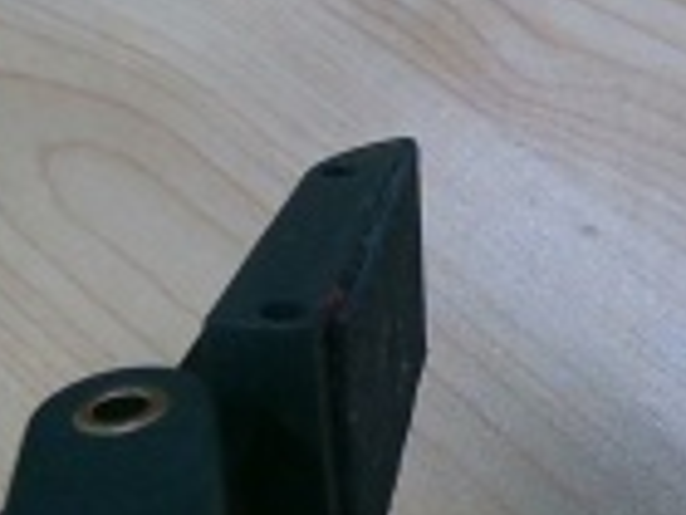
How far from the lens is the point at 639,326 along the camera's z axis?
13.6 centimetres

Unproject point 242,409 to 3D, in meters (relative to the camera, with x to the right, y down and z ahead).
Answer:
(-0.006, 0.010, 0.075)

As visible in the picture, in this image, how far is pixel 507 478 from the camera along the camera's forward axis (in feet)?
0.42

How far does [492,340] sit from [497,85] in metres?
0.04

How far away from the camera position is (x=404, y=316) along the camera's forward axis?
97mm

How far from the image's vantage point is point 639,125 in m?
0.15

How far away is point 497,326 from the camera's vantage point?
14.0 cm

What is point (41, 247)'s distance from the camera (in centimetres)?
16.0

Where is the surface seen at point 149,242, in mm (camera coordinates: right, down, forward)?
(-26, -2, 157)

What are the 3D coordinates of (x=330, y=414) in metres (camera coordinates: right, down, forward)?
(0.000, 0.011, 0.075)

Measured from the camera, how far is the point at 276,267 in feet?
0.27

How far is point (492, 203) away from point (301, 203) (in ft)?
0.21

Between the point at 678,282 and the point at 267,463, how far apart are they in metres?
0.08

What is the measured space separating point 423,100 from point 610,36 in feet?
0.10

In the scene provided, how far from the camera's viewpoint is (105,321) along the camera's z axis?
152mm

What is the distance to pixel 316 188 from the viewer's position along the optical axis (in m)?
0.10
